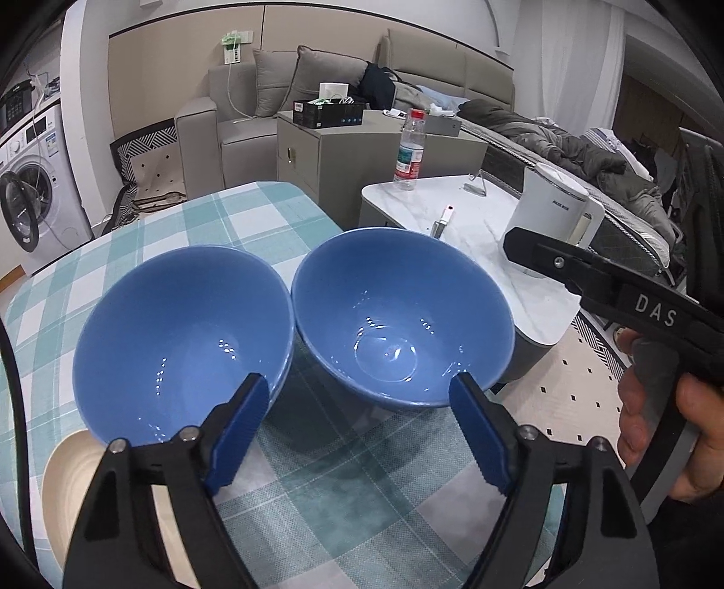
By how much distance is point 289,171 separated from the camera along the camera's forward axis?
89.3 centimetres

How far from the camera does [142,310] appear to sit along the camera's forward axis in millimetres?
180

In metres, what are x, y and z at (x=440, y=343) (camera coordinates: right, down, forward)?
(0.073, 0.038, 0.245)

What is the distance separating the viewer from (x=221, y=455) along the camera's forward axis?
2.43 inches

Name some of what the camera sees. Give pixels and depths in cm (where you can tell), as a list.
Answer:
- checked tablecloth (254, 218): 39.4 cm
- cream plate (68, 490)

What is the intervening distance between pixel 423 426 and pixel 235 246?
0.315 m

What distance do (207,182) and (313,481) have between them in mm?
1291

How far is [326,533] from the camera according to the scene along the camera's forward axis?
0.148 m

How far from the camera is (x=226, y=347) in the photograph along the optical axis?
214 mm

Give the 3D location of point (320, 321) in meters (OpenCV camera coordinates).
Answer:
(-0.030, 0.015, 0.208)

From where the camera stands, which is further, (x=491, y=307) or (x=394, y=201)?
(x=394, y=201)

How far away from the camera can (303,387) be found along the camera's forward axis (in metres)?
0.229

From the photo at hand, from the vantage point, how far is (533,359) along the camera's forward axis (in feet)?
1.456

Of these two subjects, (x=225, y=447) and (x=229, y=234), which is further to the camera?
(x=229, y=234)

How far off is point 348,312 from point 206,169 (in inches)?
46.21

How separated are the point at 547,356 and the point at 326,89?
1.248m

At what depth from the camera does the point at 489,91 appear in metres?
2.035
